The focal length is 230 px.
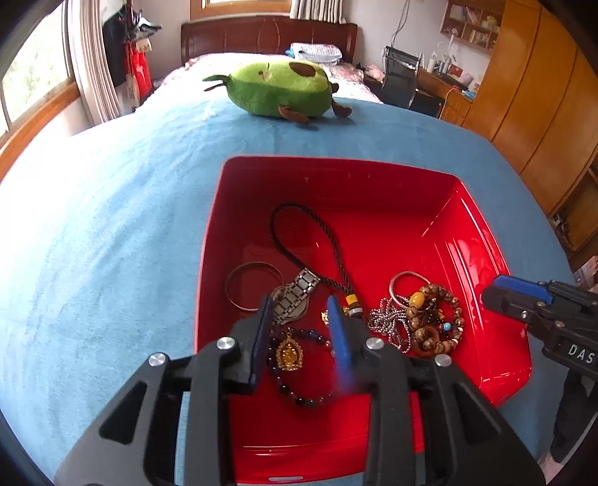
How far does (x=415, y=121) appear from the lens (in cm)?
43.4

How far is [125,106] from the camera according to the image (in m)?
1.310

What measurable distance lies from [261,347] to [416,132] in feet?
1.620

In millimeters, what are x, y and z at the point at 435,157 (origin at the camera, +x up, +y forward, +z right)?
(163, 348, 249)

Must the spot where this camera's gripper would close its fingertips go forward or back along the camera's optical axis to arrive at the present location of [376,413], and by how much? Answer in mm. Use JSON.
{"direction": "back", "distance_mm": 83}

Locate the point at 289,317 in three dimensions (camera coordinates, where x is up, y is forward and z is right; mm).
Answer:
(-56, 174, -8)

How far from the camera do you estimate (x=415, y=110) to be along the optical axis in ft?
5.341

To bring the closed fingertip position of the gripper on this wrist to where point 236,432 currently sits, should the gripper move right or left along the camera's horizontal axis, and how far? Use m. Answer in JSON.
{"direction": "left", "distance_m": 0.047}

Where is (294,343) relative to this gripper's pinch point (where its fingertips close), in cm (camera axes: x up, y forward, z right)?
(-3.8, 3.0, -0.4)

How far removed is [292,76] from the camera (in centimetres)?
29.1

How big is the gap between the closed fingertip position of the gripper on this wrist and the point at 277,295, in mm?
54

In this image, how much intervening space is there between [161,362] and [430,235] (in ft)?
0.916

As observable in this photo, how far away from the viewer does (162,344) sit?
0.151m

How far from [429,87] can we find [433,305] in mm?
2508

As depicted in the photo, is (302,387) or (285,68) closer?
(302,387)

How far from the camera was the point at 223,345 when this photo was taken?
0.074 meters

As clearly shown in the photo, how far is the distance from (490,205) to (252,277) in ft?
1.350

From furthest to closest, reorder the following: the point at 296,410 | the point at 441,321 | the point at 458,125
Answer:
the point at 458,125, the point at 441,321, the point at 296,410

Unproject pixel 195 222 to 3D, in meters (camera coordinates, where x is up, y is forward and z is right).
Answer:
(0.024, 0.219, -0.107)

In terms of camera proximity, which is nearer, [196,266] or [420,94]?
[196,266]

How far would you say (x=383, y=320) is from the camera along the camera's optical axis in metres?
0.178

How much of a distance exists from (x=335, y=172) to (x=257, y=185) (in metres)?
0.073

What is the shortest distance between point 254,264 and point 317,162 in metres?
0.105

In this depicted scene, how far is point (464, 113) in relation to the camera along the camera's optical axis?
1.374m

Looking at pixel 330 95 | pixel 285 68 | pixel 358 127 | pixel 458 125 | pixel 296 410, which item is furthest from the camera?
pixel 458 125

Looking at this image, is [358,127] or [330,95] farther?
[358,127]

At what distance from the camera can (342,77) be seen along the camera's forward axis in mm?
1565
